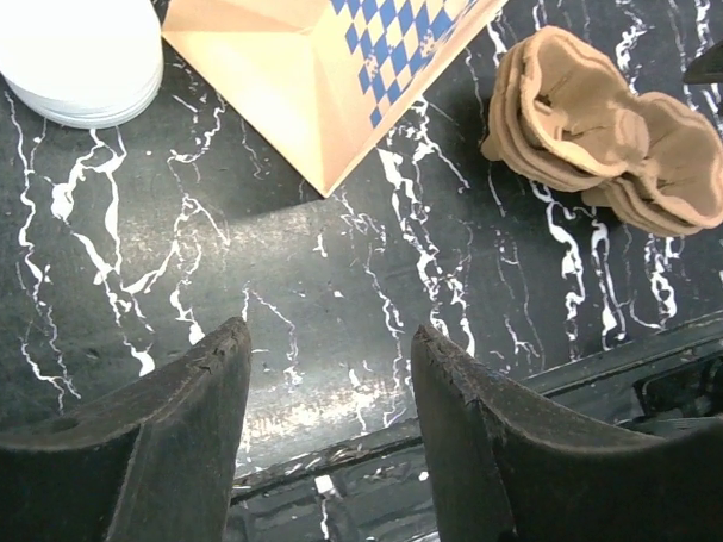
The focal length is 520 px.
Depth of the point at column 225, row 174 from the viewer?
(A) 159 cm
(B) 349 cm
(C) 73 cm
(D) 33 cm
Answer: (D)
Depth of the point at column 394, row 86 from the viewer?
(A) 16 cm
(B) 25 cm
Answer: (B)
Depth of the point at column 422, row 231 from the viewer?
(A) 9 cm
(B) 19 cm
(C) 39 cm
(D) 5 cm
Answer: (C)
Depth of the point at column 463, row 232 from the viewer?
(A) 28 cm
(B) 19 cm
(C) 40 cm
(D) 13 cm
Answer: (C)
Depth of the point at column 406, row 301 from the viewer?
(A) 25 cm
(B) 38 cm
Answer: (B)
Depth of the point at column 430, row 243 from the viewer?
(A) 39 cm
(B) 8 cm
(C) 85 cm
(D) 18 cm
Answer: (A)
